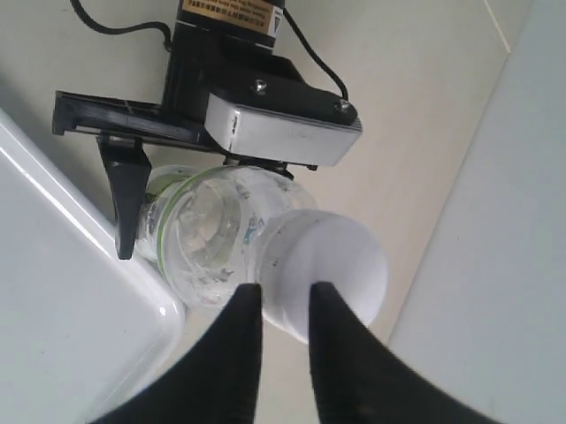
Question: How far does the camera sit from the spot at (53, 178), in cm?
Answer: Depth: 27.9 cm.

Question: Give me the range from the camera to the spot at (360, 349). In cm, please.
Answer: Close to 8.3 cm.

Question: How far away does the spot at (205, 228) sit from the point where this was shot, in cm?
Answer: I'd estimate 19.4 cm.

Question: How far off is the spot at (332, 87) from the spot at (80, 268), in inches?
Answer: 11.3 in or so.

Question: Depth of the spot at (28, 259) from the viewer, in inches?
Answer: That's 10.8 in.

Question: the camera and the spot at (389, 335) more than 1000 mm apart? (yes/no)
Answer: No

